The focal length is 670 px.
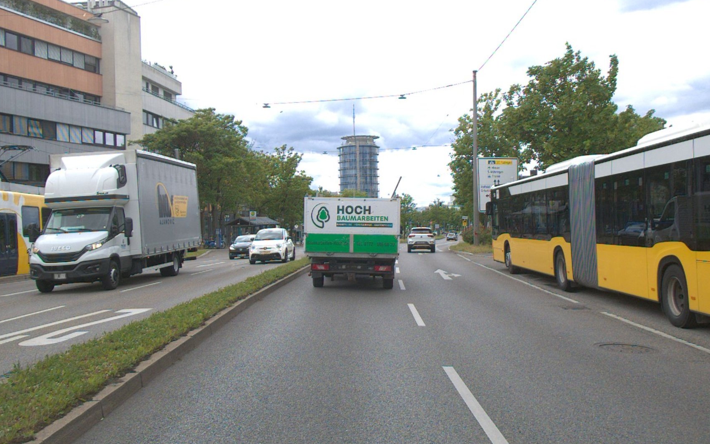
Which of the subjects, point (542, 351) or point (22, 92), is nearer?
point (542, 351)

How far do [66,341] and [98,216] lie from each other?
1047 cm

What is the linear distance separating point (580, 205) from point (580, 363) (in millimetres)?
7973

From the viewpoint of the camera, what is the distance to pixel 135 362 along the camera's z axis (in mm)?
6370

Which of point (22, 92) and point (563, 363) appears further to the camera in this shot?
point (22, 92)

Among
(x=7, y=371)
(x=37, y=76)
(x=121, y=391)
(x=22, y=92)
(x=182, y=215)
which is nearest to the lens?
(x=121, y=391)

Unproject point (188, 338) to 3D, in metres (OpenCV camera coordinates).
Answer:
(-2.00, 1.34, 8.07)

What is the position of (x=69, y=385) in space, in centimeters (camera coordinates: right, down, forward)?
(-235, 128, 550)

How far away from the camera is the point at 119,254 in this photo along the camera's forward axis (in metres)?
17.9

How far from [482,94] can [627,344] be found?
37849 mm

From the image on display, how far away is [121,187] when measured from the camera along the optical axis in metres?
18.5

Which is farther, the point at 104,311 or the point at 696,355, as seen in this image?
the point at 104,311

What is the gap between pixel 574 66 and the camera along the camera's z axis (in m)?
25.5

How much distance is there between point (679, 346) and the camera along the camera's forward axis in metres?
8.92

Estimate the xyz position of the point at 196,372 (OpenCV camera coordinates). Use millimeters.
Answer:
(-1637, 1478, 6933)

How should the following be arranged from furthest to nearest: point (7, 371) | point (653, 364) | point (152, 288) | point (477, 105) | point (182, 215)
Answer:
point (477, 105) → point (182, 215) → point (152, 288) → point (653, 364) → point (7, 371)

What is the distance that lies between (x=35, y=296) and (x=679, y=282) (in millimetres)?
14430

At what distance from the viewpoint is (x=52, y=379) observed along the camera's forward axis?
223 inches

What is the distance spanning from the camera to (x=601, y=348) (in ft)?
28.4

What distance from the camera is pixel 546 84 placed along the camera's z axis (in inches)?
1002

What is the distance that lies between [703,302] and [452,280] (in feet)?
32.1

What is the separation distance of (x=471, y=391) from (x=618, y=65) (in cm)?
2187

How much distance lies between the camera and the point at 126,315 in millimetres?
11784
